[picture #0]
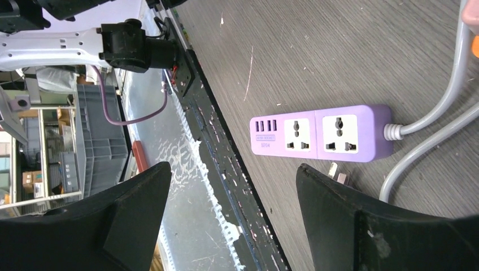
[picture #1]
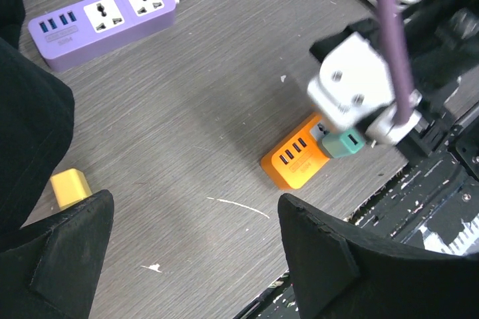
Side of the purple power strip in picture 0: right.
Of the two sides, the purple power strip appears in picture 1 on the left.
